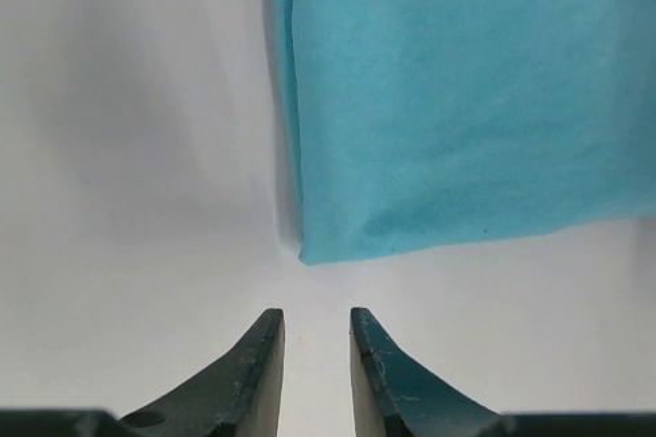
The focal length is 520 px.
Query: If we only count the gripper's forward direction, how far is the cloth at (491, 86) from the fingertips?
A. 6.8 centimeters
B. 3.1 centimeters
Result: A. 6.8 centimeters
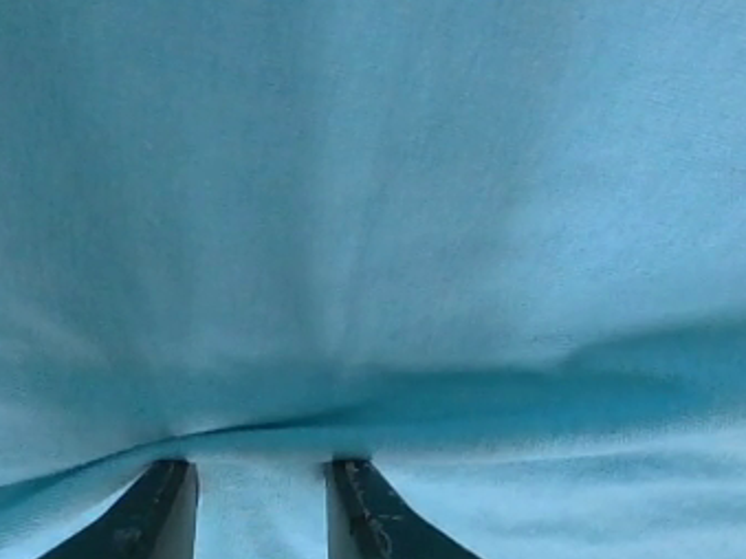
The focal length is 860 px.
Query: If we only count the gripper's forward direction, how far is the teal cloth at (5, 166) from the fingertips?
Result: 0.6 centimeters.
